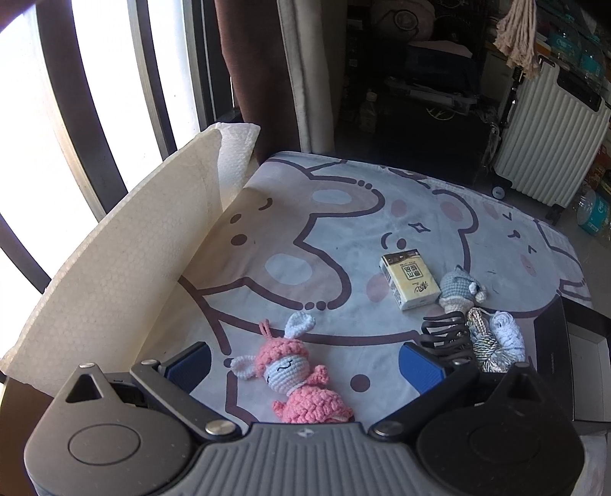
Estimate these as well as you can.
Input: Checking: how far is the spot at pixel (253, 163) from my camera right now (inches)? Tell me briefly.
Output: The range from the camera to the spot at pixel (253, 163) is 22.9 in.
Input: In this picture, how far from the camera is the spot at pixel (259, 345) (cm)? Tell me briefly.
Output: The camera sees the spot at pixel (259, 345) at a depth of 31.4 cm.
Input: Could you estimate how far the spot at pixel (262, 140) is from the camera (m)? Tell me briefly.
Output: Along the camera's viewing axis, the spot at pixel (262, 140) is 0.514 m out.
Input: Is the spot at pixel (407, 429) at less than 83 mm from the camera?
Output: yes
